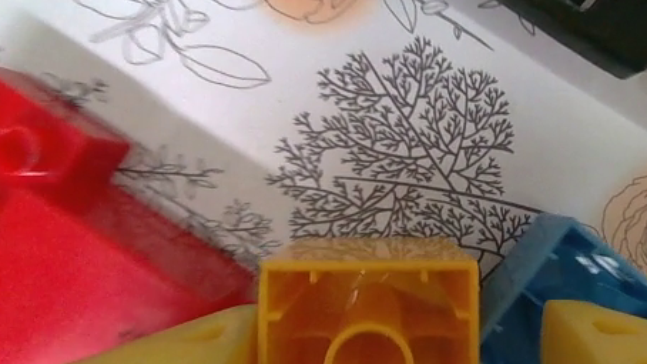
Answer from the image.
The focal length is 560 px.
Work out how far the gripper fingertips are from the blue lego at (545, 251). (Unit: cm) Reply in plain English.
The straight-line distance between the gripper tips and the blue lego at (545, 251) is 2.9 centimeters.
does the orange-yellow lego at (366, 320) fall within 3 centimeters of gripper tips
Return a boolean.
True
